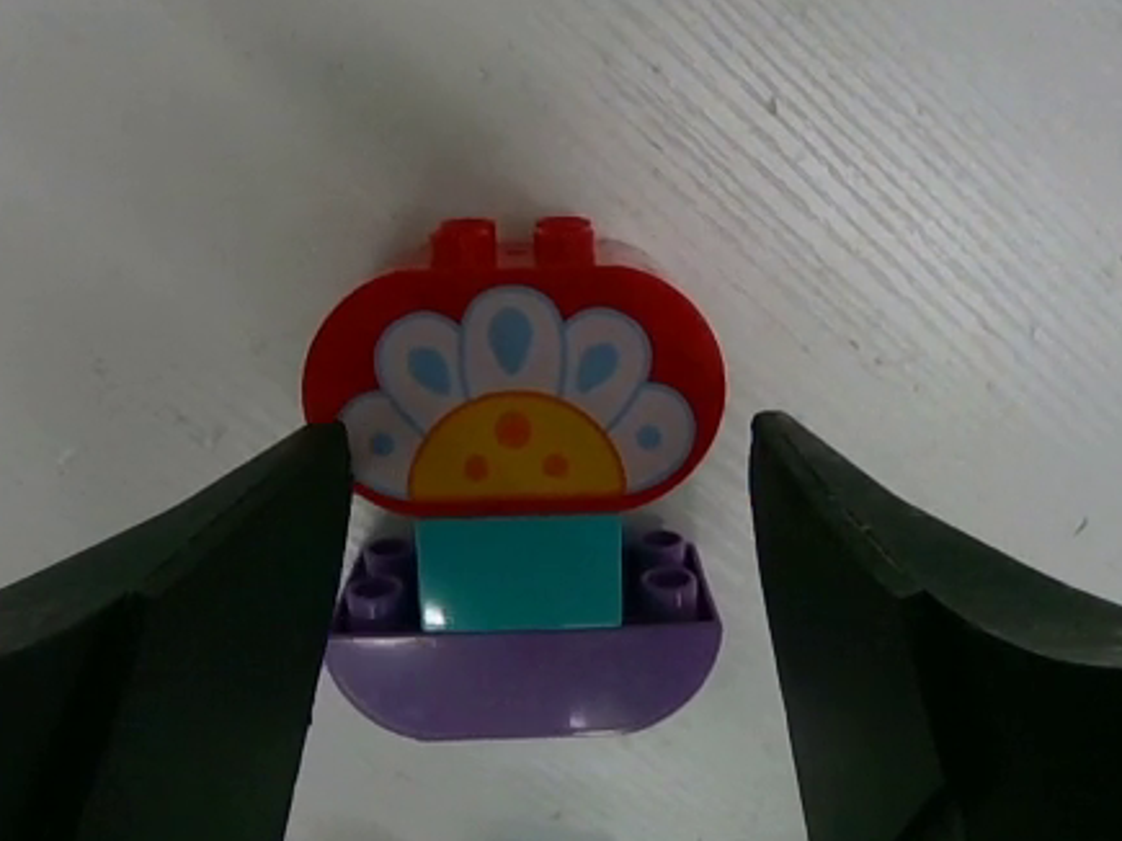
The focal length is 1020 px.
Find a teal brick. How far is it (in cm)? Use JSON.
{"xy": [491, 571], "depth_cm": 15.7}
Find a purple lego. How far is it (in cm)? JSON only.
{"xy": [509, 684], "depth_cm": 16.2}
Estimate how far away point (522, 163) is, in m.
0.177
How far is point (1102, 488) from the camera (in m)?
0.192
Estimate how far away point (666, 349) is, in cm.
15.2
